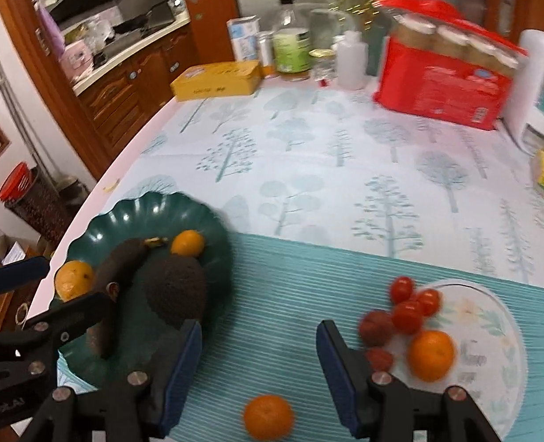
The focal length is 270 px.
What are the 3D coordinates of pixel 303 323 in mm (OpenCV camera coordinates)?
(29, 93, 233)

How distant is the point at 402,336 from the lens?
21.4cm

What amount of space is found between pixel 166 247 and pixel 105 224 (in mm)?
106

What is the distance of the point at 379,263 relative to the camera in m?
0.263

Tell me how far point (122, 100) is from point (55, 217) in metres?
0.701

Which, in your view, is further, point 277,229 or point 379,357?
point 277,229

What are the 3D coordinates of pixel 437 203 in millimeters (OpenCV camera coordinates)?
(217, -29, 306)

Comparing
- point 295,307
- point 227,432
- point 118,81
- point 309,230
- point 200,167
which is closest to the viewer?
point 227,432

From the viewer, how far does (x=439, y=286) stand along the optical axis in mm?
240

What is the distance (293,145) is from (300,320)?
0.839 ft

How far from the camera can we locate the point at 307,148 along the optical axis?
1.261ft

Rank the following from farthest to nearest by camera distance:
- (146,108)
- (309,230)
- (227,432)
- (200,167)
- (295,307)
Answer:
(146,108) → (200,167) → (309,230) → (295,307) → (227,432)

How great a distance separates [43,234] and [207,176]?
119.2cm

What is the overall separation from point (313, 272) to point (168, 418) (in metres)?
0.217

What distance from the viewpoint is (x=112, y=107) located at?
3.731ft

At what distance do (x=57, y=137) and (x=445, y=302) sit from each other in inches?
58.27

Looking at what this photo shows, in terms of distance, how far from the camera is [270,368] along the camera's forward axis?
0.210 m

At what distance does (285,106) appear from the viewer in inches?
18.47

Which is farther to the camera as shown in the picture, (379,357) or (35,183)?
(35,183)

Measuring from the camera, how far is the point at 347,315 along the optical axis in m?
0.234

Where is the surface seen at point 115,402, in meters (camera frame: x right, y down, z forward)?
(-0.045, 0.050, 0.054)

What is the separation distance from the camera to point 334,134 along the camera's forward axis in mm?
403
